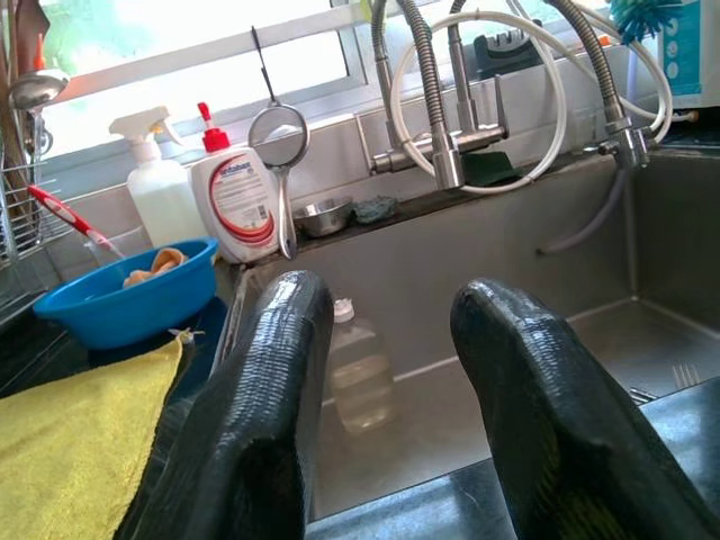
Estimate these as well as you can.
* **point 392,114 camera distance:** 0.540 meters
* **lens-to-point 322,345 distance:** 0.084 meters
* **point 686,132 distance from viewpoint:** 0.557 meters
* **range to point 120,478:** 0.219 meters
